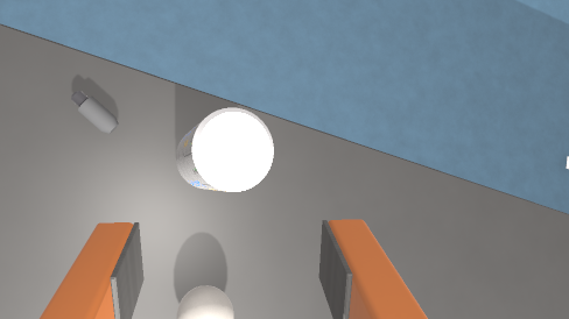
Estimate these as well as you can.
What's the horizontal offset of the ball at (204, 317) from the tool tip in this view?
Answer:
2.2 centimetres left
Compute the lateral displacement of the can at (226, 151) from the center of the fingertips.
Answer:
0.2 centimetres left
Teleop question: on the wrist feed, do I drive up or down to aim at the ball at (204, 317)?
Answer:
Down
What's the horizontal offset of the plug at (95, 112) from the tool tip in this view?
Answer:
13.0 centimetres left
Along the tool's pointing axis, how far past the tip is the can at (226, 151)?
Answer:
About 17.1 centimetres
What's the along-axis gap between the gripper tips and the plug at (95, 112)?
Answer:
About 25.7 centimetres
